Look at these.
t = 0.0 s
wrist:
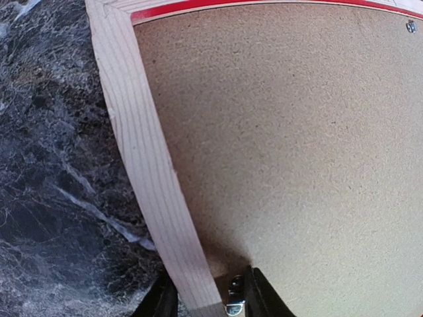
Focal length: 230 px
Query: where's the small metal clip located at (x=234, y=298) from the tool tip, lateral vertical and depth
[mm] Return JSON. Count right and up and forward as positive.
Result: {"right_mm": 12, "up_mm": -19, "forward_mm": 1}
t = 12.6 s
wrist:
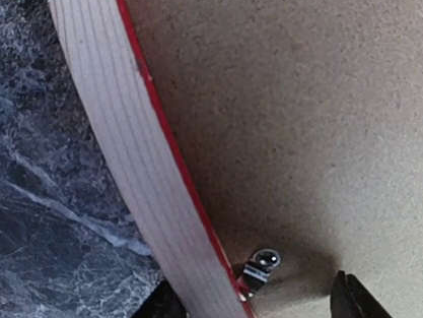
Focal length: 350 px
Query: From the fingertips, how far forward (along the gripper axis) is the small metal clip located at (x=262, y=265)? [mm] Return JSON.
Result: {"estimate_mm": 6}
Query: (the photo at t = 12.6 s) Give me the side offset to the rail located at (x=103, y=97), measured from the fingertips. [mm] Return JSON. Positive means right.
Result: {"right_mm": -37}
